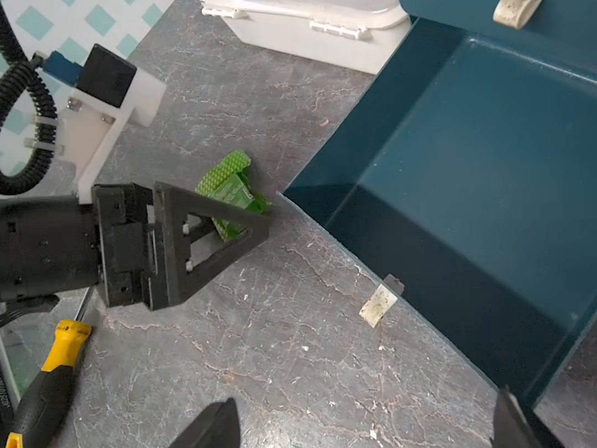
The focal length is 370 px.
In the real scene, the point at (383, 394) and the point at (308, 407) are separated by 5.5 centimeters, point to point.
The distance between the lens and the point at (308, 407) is 25.9 centimeters.
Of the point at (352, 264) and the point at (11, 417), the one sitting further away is the point at (11, 417).
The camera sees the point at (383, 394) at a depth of 23.6 centimeters.
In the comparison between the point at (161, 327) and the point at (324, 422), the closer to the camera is the point at (324, 422).
